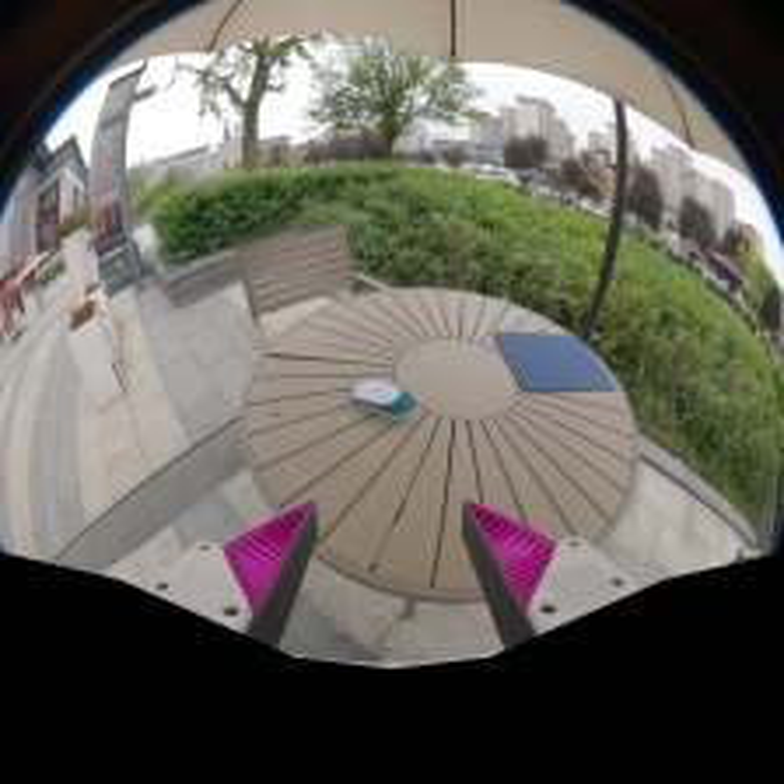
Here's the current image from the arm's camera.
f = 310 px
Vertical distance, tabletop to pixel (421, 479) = 0.0cm
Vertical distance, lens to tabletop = 35.6cm
